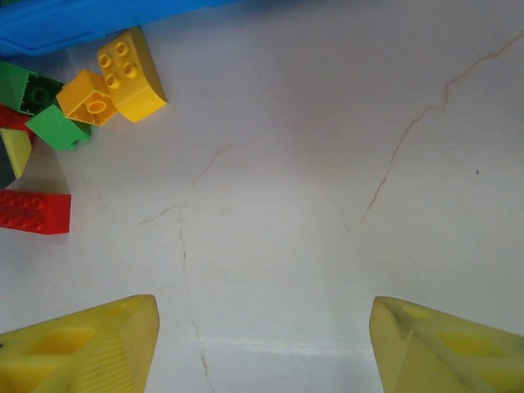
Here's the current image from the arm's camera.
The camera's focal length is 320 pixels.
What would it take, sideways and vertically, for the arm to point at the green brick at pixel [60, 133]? 15.1 centimetres to the left, 0.8 centimetres up
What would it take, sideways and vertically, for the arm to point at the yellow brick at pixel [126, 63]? 9.3 centimetres to the left, 5.6 centimetres up
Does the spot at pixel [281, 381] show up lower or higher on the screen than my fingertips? lower
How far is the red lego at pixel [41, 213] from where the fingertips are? 22.7 centimetres
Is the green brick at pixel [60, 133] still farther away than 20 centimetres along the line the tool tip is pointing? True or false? false
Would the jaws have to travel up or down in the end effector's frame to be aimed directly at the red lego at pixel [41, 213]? down
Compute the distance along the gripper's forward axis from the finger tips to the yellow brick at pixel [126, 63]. 16.3 centimetres
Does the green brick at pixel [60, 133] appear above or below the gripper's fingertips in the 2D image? above
